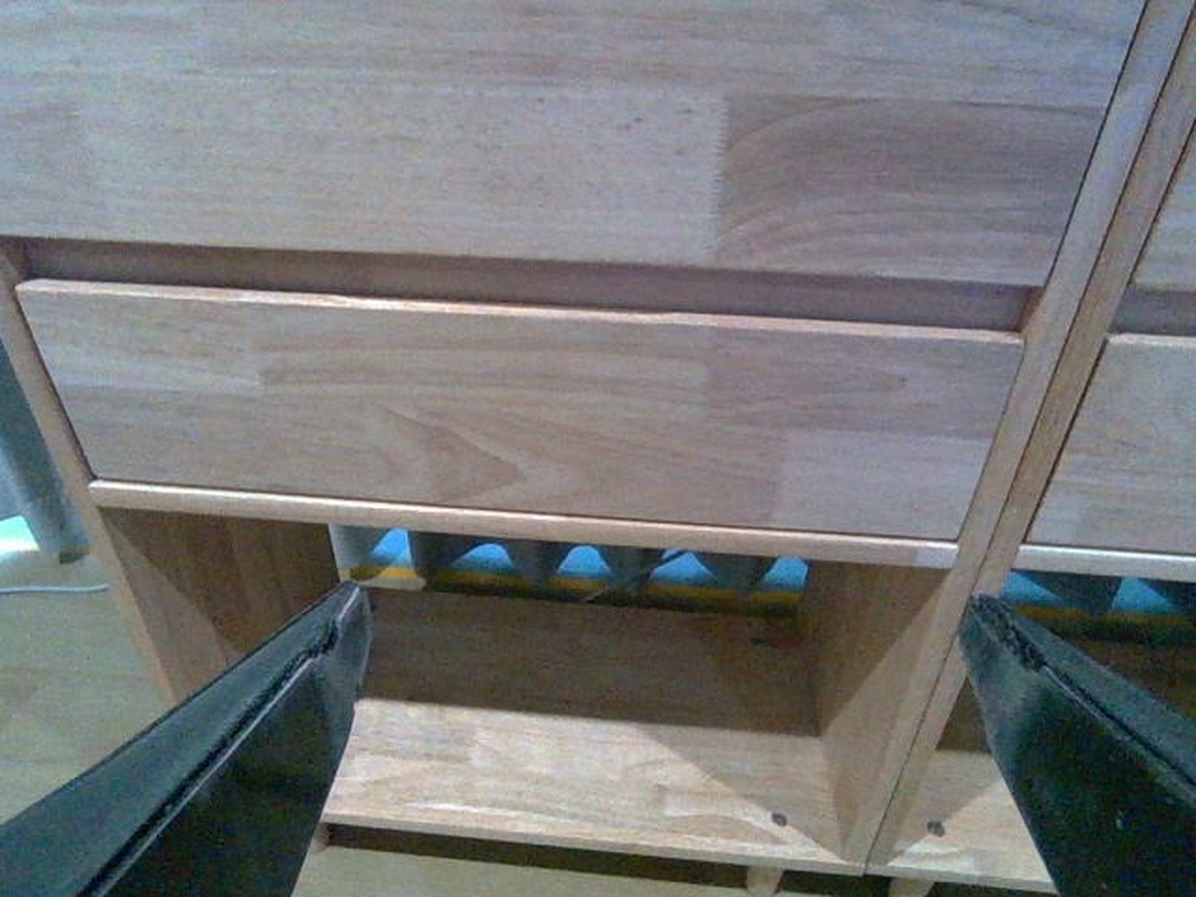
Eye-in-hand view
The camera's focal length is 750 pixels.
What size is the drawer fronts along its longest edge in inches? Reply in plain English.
Approximately 21.4 inches.
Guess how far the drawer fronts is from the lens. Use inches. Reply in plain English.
16.5 inches from the camera.
